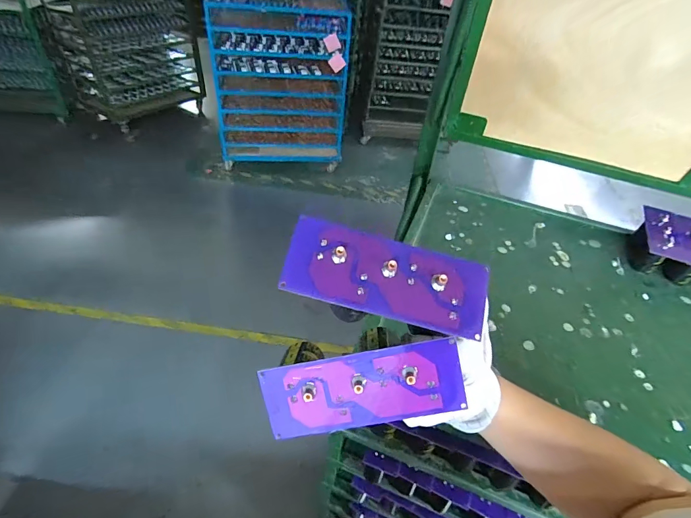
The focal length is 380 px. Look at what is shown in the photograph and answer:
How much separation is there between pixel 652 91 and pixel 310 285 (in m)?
0.692

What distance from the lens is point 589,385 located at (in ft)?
1.629

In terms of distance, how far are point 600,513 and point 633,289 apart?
0.465m

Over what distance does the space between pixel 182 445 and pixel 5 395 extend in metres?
0.763

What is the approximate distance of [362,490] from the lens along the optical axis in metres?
0.658

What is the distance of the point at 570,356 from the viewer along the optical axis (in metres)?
0.530

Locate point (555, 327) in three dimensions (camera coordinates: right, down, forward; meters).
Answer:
(0.318, 0.103, 0.571)

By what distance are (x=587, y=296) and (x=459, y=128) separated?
38.4 centimetres

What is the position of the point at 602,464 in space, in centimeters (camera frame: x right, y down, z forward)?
(22.1, 17.8, 32.5)

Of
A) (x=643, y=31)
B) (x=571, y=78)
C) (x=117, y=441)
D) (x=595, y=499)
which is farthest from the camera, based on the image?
(x=117, y=441)

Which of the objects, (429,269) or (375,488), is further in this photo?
(375,488)

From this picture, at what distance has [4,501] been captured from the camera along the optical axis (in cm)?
119.7

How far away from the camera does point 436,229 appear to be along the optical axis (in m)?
0.723

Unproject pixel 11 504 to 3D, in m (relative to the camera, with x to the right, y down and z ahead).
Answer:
(-1.061, 0.781, 1.199)

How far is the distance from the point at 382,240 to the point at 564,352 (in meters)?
0.419

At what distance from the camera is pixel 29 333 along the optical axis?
5.655ft

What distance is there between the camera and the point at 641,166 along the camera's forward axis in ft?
2.241

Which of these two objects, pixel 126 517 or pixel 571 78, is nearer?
pixel 571 78

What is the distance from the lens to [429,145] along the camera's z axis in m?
0.812

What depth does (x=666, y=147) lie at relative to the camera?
25.68 inches

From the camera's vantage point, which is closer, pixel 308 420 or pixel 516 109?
pixel 308 420

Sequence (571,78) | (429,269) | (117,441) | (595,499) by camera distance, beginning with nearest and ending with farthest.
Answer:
(429,269)
(595,499)
(571,78)
(117,441)

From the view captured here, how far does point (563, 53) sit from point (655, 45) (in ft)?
0.396
